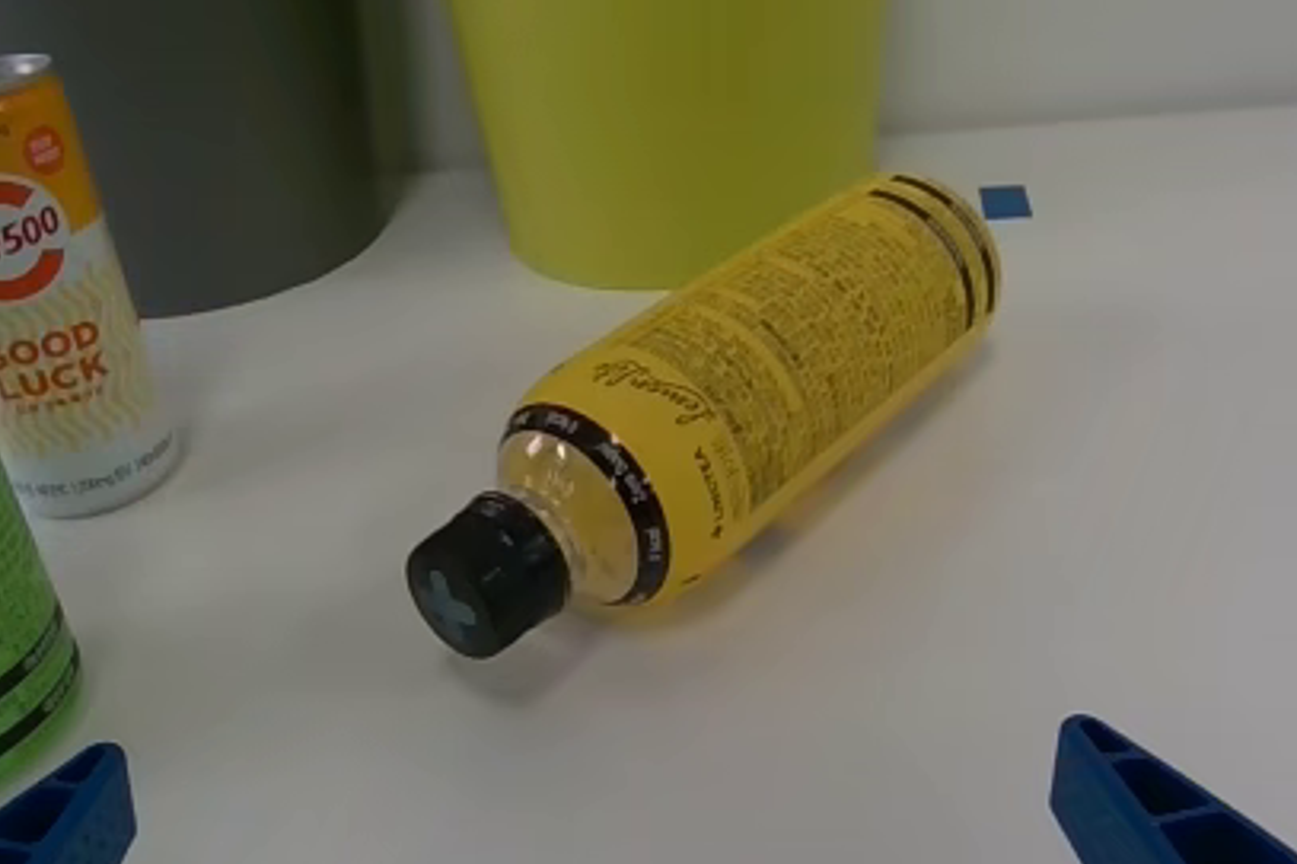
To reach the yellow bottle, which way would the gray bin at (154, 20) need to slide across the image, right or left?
Right
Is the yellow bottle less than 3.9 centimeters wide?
No
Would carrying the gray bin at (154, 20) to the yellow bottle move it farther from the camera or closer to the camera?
Closer
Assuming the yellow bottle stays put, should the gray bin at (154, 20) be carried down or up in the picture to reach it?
Down
